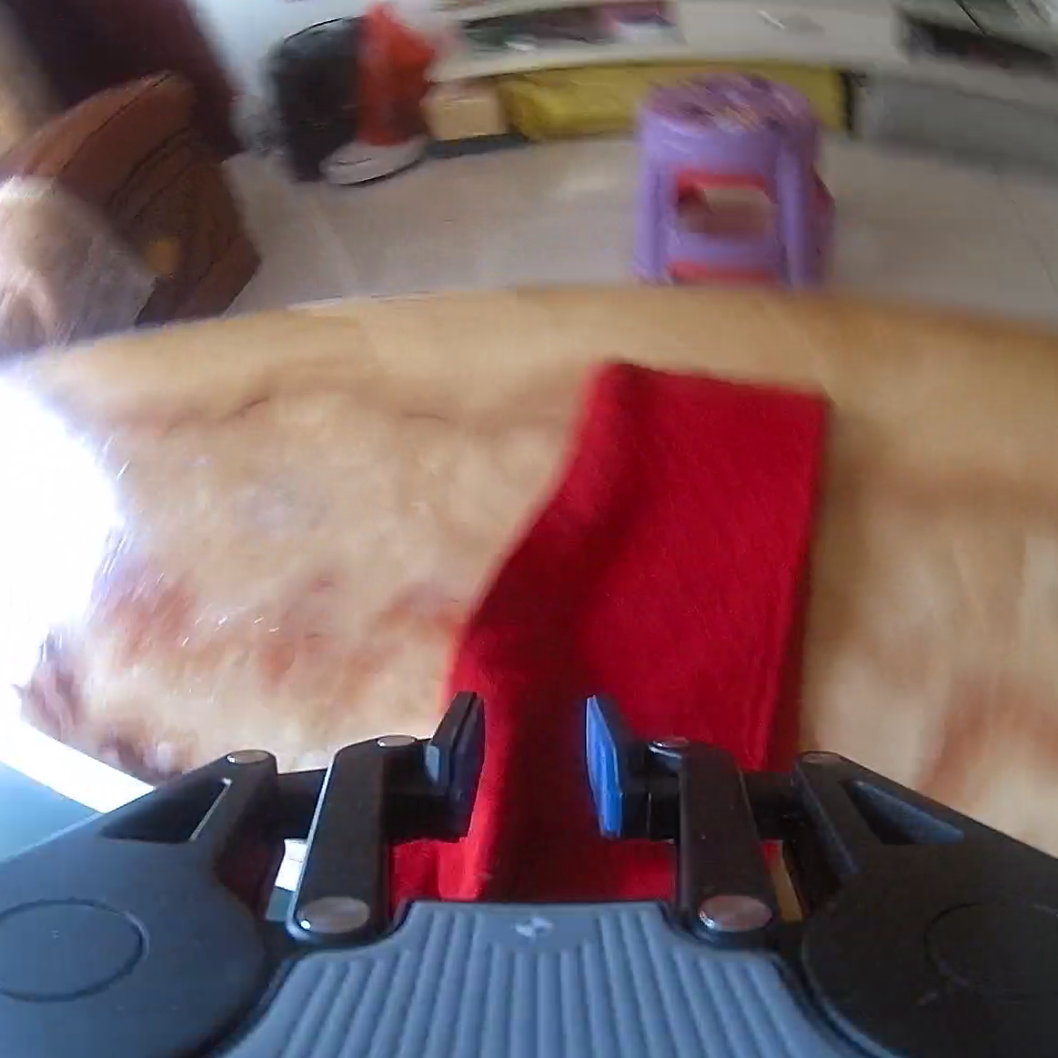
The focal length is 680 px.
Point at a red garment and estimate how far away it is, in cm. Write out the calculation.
Position in the image: (655, 585)
Endpoints: (478, 609), (797, 709)
Span in pixels = sqrt((797 - 478)^2 + (709 - 609)^2) = 334 px
True span: about 11.3 cm
Distance = focal length * true span / span in pixels = 680 * 11.3 / 334 = 23.0 cm
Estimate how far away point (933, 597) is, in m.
0.22
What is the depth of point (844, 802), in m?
0.07
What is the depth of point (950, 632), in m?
0.21
